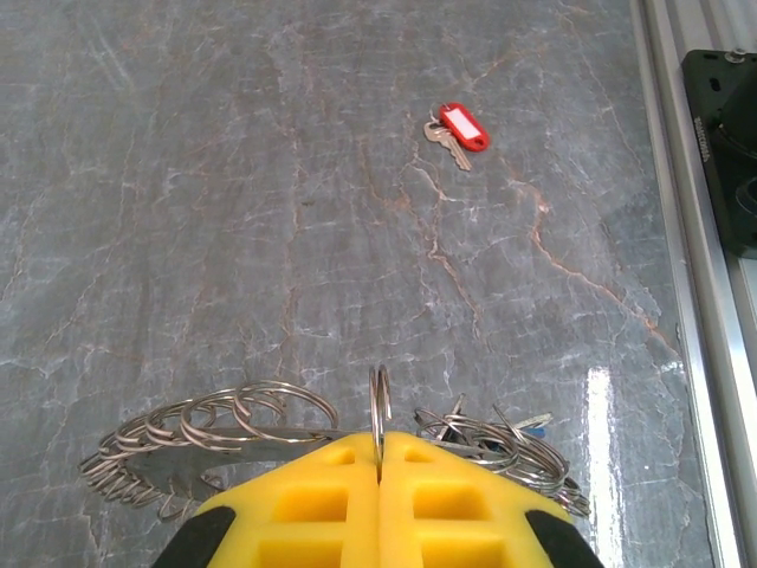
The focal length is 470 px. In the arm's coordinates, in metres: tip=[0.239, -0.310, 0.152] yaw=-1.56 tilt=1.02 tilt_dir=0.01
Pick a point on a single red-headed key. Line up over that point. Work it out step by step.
Single red-headed key: at (457, 128)
Going straight down, the gripper lands at: (382, 525)
Error right in the picture ≈ 0.057 m
Error up in the picture ≈ 0.257 m
Picture right, in the arm's axes = (cos(yaw), sin(yaw)) = (cos(-1.56), sin(-1.56)) = (0.011, -1.000)
Picture up, in the arm's axes = (-sin(yaw), cos(yaw)) = (1.000, 0.011)
Move = error right × picture right + error up × picture up = 0.057 × (0.011, -1.000) + 0.257 × (1.000, 0.011) = (0.258, -0.054) m
Target = tip + move = (0.239, -0.310) + (0.258, -0.054) = (0.497, -0.364) m
Length of the move = √(0.258² + (-0.054)²) = 0.264 m
Lined up before moving (within 0.02 m)? 0.264 ≥ 0.02, so no
